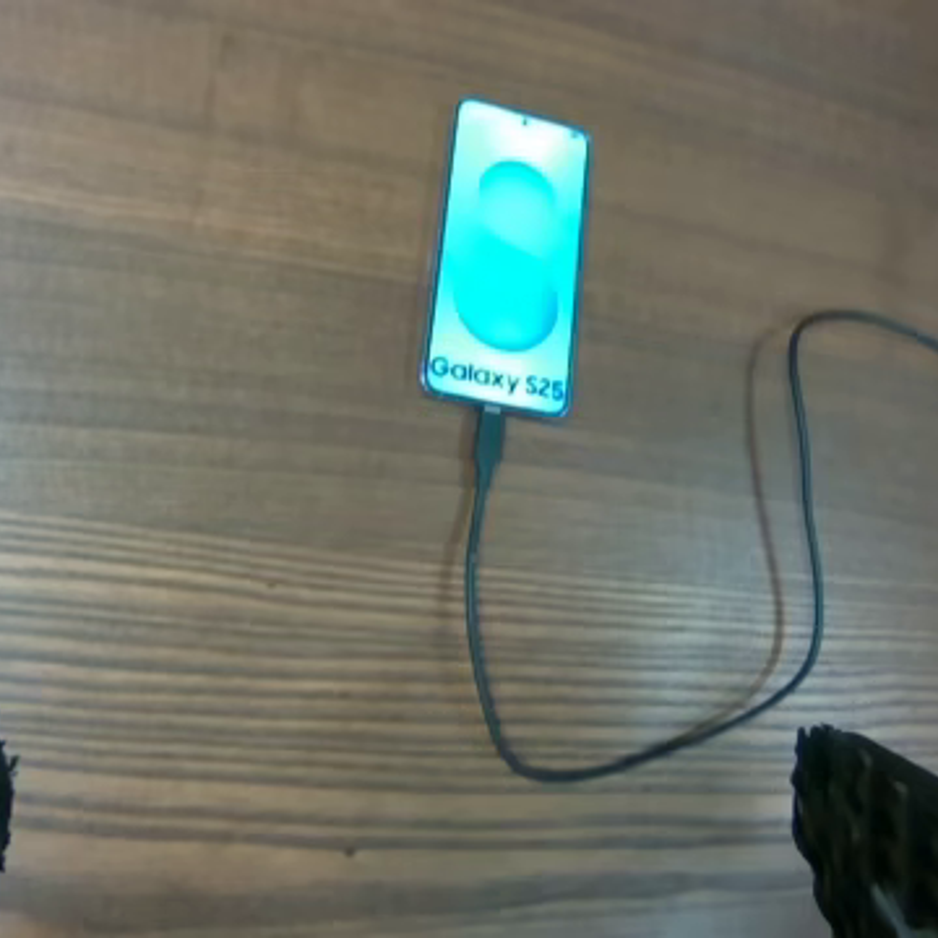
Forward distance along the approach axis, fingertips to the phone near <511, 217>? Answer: Still 33 centimetres.
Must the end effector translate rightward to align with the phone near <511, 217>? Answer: Yep.
